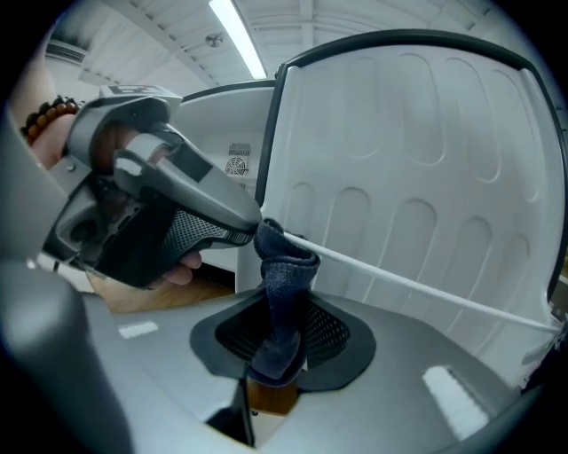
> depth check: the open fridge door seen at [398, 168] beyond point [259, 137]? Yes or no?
No
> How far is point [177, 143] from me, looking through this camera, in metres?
0.062 metres
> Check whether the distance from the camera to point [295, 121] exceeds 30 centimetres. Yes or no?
No
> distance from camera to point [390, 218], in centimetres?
10.4 centimetres
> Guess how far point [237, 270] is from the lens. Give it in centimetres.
16.3 centimetres
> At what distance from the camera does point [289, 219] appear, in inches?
7.0 inches
